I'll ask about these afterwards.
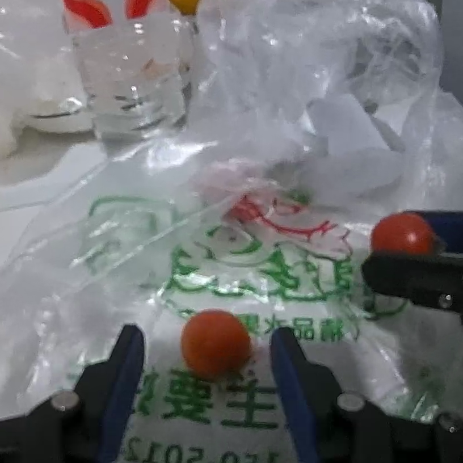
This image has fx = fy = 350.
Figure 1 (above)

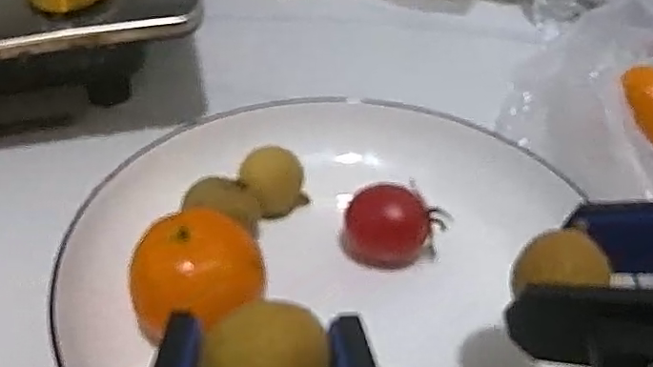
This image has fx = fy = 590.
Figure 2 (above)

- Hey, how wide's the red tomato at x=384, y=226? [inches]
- approximately 1.2 inches
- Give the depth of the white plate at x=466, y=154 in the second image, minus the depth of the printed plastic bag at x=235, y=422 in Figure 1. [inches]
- 3.6 inches
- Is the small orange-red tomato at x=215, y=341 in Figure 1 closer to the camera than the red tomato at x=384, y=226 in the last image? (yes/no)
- yes
